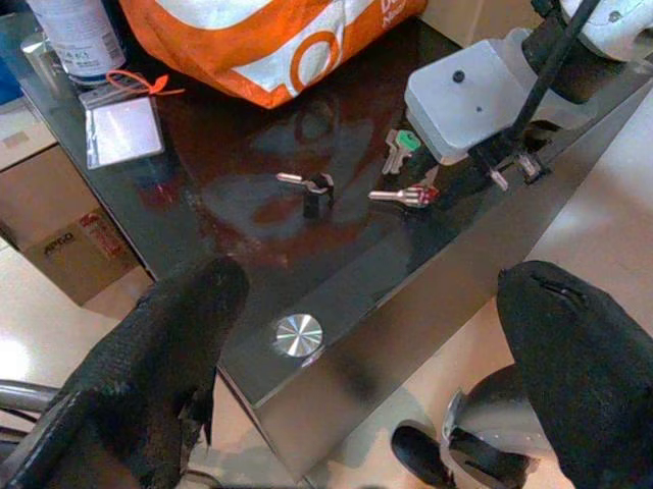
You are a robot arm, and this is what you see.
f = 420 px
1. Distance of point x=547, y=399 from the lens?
around 8.0 cm
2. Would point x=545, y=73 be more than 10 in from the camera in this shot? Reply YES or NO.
NO
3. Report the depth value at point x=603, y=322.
around 6.9 cm
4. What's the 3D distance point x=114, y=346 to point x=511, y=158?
around 18.6 cm
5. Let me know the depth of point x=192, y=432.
around 7.3 cm
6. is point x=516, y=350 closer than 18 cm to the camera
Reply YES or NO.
YES
